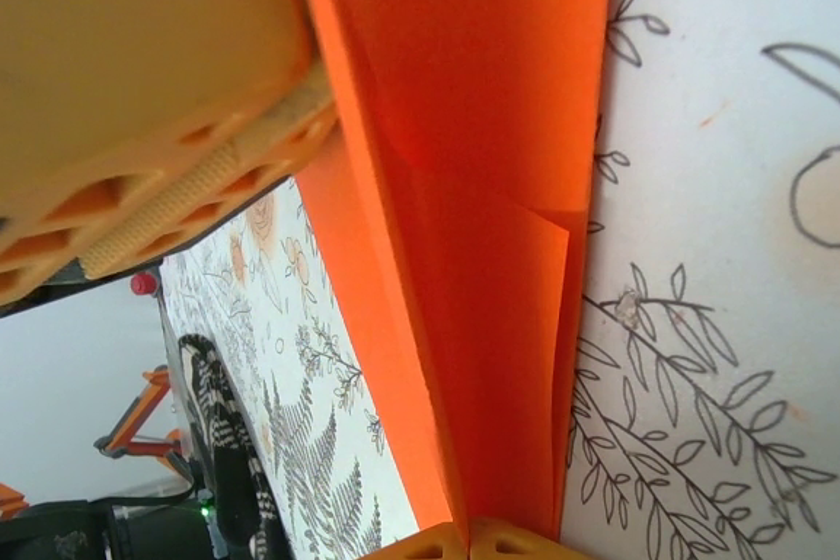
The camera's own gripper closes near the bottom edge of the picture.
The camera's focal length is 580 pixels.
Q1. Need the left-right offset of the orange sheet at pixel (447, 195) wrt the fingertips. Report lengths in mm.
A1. 3 millimetres to the left

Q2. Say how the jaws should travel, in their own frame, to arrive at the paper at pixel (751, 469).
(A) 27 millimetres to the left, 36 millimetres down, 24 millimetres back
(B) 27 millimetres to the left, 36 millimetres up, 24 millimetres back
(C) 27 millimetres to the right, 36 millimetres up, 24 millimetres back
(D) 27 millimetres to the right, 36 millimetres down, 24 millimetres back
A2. (C) 27 millimetres to the right, 36 millimetres up, 24 millimetres back

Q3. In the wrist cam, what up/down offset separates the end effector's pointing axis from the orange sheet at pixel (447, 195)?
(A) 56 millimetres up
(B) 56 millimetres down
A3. (A) 56 millimetres up

